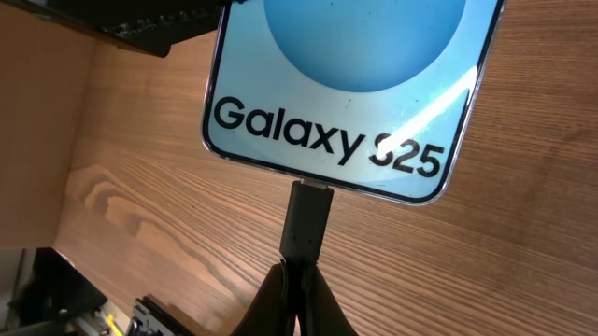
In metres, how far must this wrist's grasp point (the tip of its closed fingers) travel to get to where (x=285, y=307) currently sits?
0.027

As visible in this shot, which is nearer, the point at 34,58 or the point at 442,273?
the point at 442,273

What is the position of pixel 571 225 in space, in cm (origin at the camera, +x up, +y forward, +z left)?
(-4.8, 24.5, -22.4)

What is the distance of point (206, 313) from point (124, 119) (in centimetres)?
42.3

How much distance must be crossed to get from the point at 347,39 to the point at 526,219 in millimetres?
272

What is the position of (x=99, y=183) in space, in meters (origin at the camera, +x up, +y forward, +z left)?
(-0.035, 0.649, 0.424)

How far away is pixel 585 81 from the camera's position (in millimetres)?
250

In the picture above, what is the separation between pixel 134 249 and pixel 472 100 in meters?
0.616

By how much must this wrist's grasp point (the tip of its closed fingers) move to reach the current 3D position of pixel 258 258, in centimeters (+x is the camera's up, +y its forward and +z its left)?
(-8.7, 31.1, 5.0)

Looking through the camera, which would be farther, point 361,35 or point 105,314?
point 105,314

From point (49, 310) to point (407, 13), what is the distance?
253.3cm

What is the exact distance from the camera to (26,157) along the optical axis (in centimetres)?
66.9

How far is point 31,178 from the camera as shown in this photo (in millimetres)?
684

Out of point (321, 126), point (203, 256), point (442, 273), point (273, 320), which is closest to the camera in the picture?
point (273, 320)

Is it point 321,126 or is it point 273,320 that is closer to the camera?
point 273,320

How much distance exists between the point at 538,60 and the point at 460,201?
14.3 cm

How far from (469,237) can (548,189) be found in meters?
0.074

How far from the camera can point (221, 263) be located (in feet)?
1.443

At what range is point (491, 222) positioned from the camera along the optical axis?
0.895 ft

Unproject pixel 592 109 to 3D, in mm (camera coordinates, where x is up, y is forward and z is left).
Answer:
(47, 246, -242)

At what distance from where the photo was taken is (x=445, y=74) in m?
0.076

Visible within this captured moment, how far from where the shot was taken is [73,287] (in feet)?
6.211

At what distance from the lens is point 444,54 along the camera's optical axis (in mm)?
76

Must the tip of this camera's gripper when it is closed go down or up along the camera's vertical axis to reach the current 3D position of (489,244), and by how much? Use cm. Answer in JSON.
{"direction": "down", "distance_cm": 3.5}

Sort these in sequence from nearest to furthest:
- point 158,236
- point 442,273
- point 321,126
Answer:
point 321,126, point 442,273, point 158,236

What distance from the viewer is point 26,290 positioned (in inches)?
68.62

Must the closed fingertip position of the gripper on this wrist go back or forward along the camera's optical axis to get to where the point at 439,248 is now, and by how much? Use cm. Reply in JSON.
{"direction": "forward", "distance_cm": 19.8}
